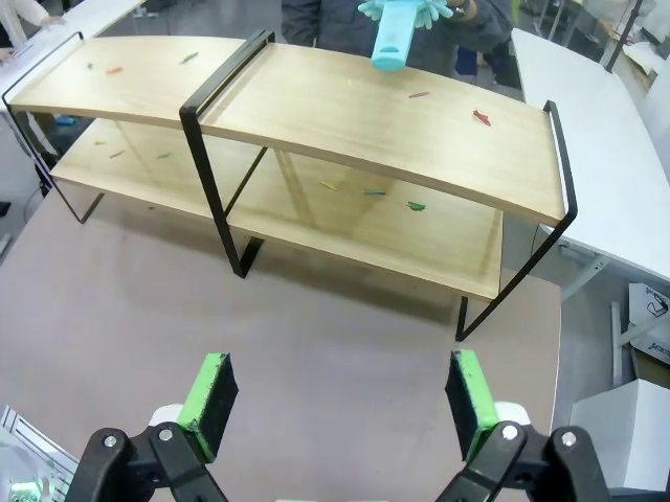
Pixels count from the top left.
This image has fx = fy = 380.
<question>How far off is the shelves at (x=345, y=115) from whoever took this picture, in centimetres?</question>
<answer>around 38.2 cm</answer>
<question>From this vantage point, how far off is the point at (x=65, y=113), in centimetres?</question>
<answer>around 41.1 cm</answer>
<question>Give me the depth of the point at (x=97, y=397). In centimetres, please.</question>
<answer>around 52.9 cm</answer>
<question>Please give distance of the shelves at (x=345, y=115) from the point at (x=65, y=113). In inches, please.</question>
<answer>around 15.7 in</answer>
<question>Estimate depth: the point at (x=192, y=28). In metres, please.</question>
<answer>around 2.576 m</answer>
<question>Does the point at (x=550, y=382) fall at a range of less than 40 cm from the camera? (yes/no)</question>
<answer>no</answer>
